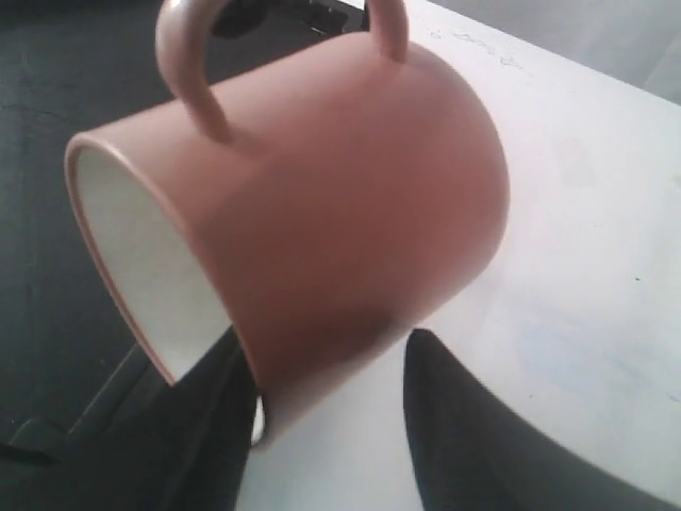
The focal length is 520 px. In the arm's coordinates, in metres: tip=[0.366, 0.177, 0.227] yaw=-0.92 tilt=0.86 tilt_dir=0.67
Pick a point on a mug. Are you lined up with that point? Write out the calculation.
Mug: at (315, 197)
Spot straight below the gripper: (336, 373)
Offset right in the picture ≈ -0.003 m
Offset up in the picture ≈ 0.024 m
Picture right, in the arm's axes = (cos(yaw), sin(yaw)) = (cos(-0.92), sin(-0.92)) = (0.606, -0.796)
Picture up, in the arm's axes = (-sin(yaw), cos(yaw)) = (0.796, 0.606)
Move = offset right * picture right + offset up * picture up = -0.003 * (0.606, -0.796) + 0.024 * (0.796, 0.606) = (0.017, 0.017) m
Goal = tip + move = (0.366, 0.177) + (0.017, 0.017) = (0.383, 0.194) m
Distance to move = sqrt(0.017^2 + 0.017^2) = 0.024 m
Lined up (within 0.02 m)? 0.024 >= 0.02, so no
